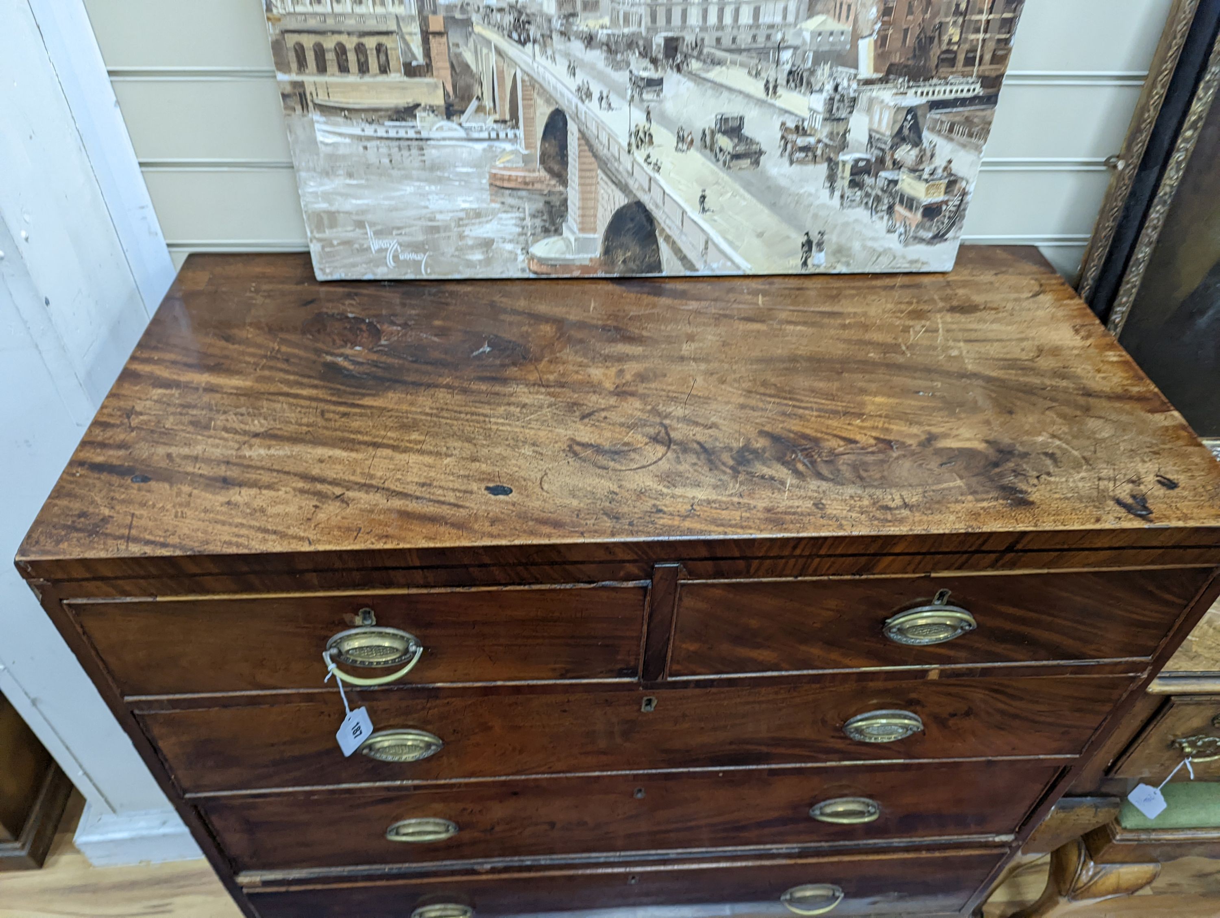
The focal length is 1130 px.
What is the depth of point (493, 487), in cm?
97.7
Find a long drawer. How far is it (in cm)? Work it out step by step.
Position in the image: (628, 727)
Endpoints: (160, 749), (1112, 705)
Apparent size = sqrt((1112 - 160)**2 + (749 - 705)**2) = 953 px
Real size ~ 96.2 cm
Distance from the camera = focal length * real size / apparent size = 1130 * 96.2 / 953 = 114.1 cm
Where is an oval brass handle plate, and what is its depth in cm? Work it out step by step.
Position in the image: (372, 652)
Endpoints: (322, 654), (422, 651)
Apparent size = sqrt((422 - 322)**2 + (654 - 651)**2) = 100 px
Real size ~ 9.0 cm
Distance from the camera = focal length * real size / apparent size = 1130 * 9.0 / 100 = 101.7 cm
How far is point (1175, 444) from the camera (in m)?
1.04
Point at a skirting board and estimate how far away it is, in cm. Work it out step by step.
Position in the image: (133, 838)
Endpoints: (76, 834), (194, 841)
Apparent size = sqrt((194 - 76)**2 + (841 - 834)**2) = 118 px
Real size ~ 16.9 cm
Distance from the camera = focal length * real size / apparent size = 1130 * 16.9 / 118 = 161.8 cm
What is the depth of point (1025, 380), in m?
1.11
